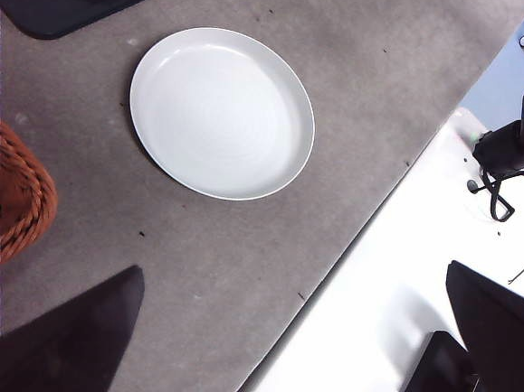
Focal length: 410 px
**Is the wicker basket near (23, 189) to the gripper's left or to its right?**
Left

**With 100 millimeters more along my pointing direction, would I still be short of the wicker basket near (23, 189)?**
Yes

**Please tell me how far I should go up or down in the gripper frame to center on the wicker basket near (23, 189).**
Down 35 millimeters

